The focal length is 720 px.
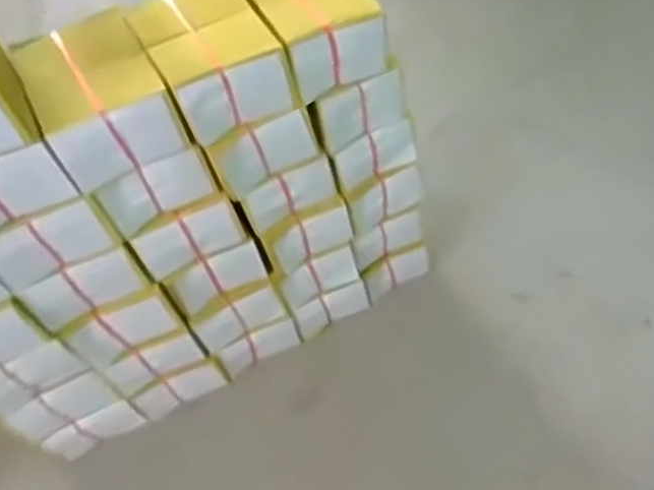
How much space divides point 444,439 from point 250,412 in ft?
1.261

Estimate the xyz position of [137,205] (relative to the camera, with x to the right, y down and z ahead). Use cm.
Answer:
(-26.3, -5.9, 116.1)

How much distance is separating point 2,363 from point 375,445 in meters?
0.642

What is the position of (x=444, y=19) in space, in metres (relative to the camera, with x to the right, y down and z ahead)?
(0.429, -0.803, 2.523)

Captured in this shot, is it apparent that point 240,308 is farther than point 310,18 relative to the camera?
Yes

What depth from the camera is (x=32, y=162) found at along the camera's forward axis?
3.390ft

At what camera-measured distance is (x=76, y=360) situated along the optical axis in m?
1.293

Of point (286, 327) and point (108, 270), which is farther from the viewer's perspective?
point (286, 327)

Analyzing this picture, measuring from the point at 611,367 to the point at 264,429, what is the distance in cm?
71.6

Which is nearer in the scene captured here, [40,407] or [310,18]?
[310,18]

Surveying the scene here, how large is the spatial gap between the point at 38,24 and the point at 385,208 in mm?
1443

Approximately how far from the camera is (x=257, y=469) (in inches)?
57.61

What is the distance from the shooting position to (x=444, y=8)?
2505 mm

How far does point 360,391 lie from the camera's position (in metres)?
1.475

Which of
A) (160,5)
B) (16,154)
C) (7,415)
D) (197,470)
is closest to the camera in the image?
(16,154)

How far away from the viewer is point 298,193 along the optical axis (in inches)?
49.68

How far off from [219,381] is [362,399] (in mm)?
275

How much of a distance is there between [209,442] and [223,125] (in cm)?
67.2

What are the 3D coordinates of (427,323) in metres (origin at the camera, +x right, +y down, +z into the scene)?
(0.216, 0.164, 1.489)

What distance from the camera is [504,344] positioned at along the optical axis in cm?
144.9

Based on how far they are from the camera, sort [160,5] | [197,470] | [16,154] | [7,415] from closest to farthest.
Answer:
[16,154] → [160,5] → [7,415] → [197,470]

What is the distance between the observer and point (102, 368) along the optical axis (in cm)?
132.2

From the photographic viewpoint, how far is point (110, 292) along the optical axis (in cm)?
124.4
